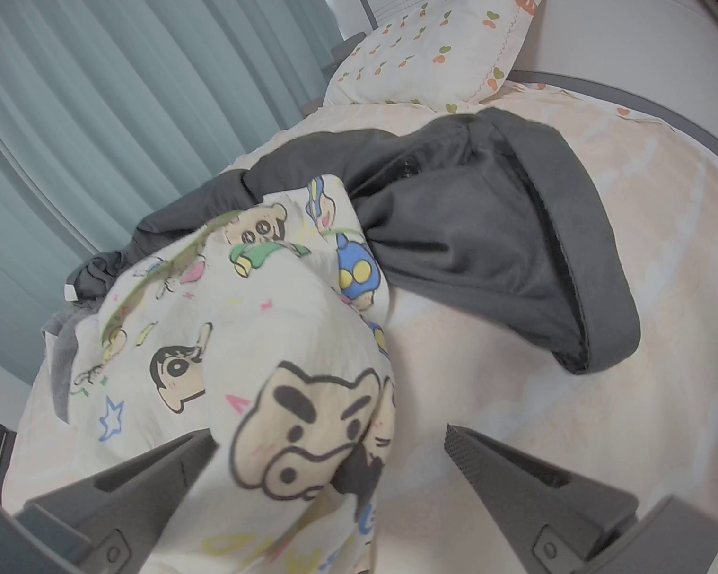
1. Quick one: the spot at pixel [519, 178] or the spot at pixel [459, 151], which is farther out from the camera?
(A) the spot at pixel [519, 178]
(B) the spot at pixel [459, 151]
B
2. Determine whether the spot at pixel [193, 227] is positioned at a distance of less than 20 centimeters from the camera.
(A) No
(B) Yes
A
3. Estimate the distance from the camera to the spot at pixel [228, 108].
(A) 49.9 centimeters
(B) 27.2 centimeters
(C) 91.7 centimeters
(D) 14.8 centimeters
C
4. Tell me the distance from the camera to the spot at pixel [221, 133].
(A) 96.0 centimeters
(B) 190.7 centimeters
A
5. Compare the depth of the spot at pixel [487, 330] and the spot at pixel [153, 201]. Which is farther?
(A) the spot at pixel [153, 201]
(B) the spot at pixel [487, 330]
A
